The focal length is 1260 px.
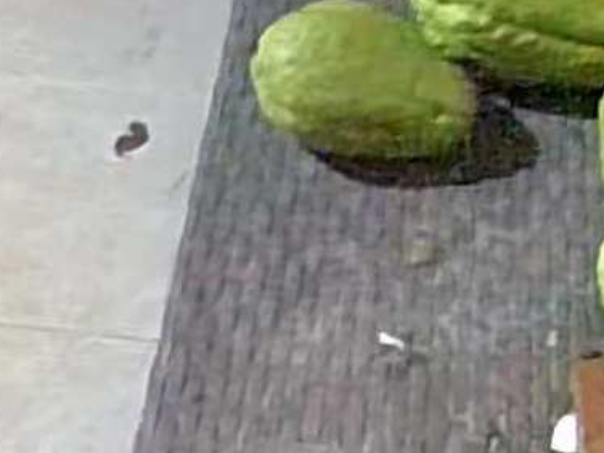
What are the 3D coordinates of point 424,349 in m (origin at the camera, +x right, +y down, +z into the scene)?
(0.061, 0.061, 0.629)

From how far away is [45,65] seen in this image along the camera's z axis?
5.731 feet

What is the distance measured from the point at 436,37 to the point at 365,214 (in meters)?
0.108

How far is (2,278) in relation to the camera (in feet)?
5.043

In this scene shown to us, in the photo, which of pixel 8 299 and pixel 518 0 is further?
pixel 8 299

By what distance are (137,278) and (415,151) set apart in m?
0.894

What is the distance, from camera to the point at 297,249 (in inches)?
26.23

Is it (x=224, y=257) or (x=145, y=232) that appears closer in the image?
(x=224, y=257)

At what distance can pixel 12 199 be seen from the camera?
1.616 metres

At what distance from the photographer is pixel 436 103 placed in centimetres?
66.7

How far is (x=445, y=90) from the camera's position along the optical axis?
2.220ft

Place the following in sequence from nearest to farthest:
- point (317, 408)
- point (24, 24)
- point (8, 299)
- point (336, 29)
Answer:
point (317, 408)
point (336, 29)
point (8, 299)
point (24, 24)

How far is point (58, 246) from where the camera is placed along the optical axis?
1.568m

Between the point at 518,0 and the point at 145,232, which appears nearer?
the point at 518,0

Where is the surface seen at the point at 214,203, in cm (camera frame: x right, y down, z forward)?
(-4.7, -1.3, 68.7)

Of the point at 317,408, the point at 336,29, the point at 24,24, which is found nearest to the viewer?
the point at 317,408

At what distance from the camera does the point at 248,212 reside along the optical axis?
2.237ft

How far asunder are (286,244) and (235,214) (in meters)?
0.035

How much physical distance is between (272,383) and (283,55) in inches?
6.77

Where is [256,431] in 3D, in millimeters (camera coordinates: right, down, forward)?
(-22, 97, 604)

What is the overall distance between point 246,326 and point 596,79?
0.816 ft

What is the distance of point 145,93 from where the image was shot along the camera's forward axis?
1.703 meters

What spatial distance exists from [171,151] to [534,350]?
108.3cm
